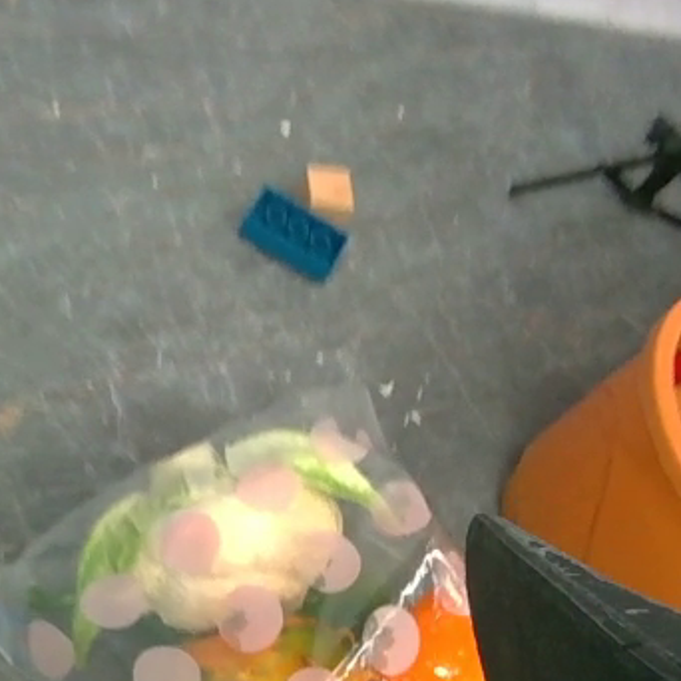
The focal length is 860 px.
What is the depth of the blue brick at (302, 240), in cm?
54.2
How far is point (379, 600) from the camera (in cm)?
34.4
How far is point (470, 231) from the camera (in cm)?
60.6
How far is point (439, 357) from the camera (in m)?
0.56
